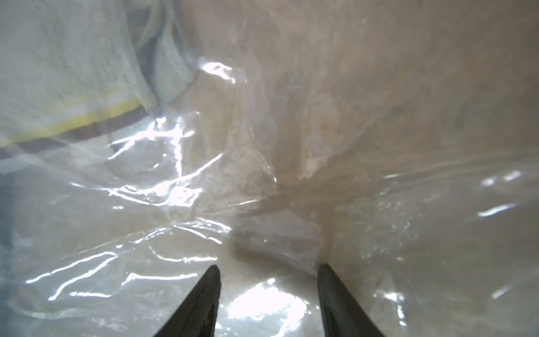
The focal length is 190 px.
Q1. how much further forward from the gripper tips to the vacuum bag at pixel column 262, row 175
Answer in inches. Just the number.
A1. 1.0

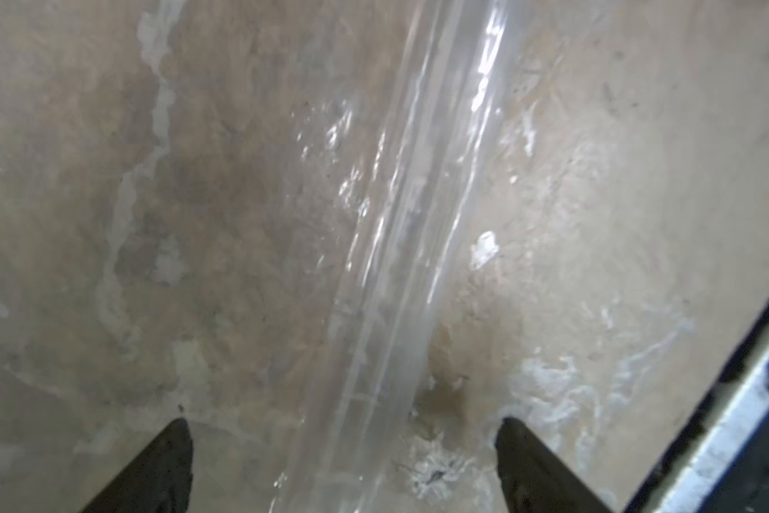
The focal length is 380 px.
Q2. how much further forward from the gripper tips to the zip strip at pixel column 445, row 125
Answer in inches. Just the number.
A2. 1.8

